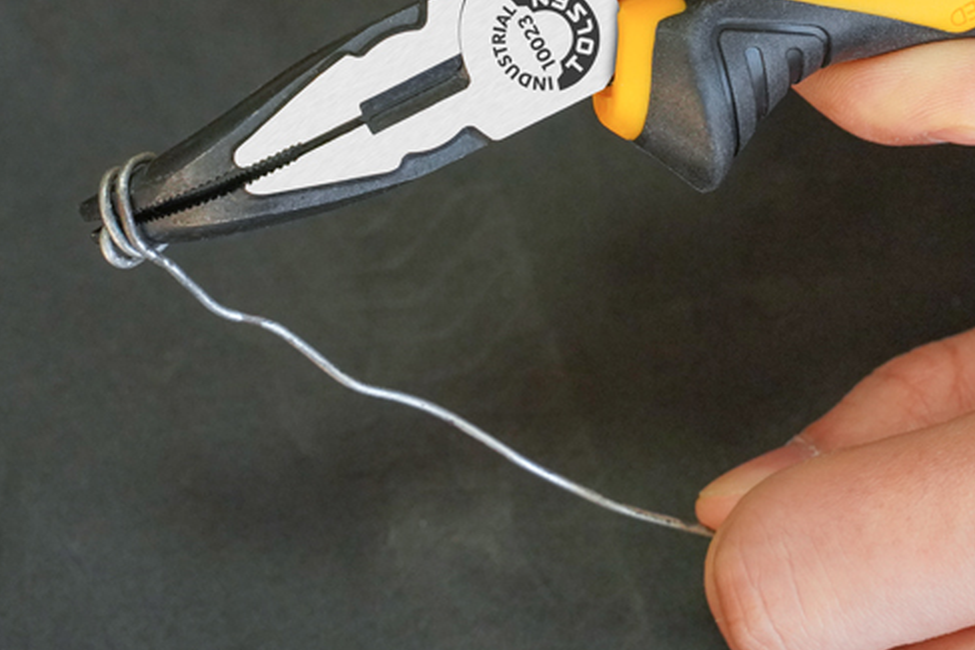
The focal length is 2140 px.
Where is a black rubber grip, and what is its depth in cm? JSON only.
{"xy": [804, 33], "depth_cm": 25.1}
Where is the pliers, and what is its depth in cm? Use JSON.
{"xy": [714, 11], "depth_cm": 24.6}
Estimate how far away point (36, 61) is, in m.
0.30
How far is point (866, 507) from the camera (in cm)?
24.5
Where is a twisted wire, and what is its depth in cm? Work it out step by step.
Pixel: (146, 251)
Opposite edges: (98, 203), (710, 533)
Size in the image = sqrt((710 - 98)^2 + (533 - 203)^2) = 695 px
Physical size: about 7.4 cm
Depth = focal length * physical size / size in the image = 2140 * 7.4 / 695 = 22.8 cm
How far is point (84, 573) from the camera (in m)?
0.27
